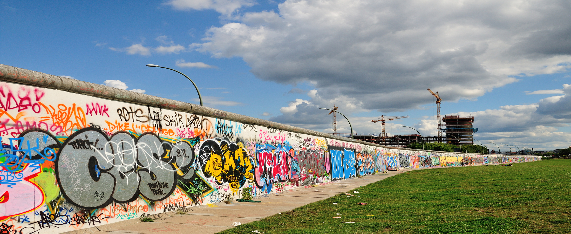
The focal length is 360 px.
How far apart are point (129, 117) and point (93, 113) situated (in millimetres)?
839

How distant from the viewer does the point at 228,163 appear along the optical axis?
10516 mm

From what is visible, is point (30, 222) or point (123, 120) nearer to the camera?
point (30, 222)

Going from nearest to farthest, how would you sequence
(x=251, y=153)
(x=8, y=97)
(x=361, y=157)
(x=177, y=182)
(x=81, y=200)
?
1. (x=8, y=97)
2. (x=81, y=200)
3. (x=177, y=182)
4. (x=251, y=153)
5. (x=361, y=157)

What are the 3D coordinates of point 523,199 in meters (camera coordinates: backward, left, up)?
(-9.29, -6.20, -2.13)

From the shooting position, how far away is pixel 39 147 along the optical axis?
217 inches

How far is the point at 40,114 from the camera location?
557cm

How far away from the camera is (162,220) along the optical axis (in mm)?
7348

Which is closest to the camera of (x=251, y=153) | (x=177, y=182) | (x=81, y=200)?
(x=81, y=200)

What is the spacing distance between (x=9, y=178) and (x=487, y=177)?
20.0 m

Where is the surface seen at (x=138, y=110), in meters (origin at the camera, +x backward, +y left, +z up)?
(-7.50, 3.09, 0.14)

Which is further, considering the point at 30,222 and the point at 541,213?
the point at 541,213

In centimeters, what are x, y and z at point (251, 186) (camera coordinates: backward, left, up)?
(-1166, 111, -226)

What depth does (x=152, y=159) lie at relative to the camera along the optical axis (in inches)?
304

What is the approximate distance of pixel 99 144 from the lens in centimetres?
650

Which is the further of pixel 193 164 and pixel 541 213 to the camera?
pixel 193 164

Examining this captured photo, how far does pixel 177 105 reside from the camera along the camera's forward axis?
8.59 meters

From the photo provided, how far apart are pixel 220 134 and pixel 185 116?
1.57 meters

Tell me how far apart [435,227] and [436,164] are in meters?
50.3

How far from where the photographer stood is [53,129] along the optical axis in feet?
18.8

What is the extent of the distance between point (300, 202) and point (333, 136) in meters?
10.7

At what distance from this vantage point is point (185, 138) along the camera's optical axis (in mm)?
8797

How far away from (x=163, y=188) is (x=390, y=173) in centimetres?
2450
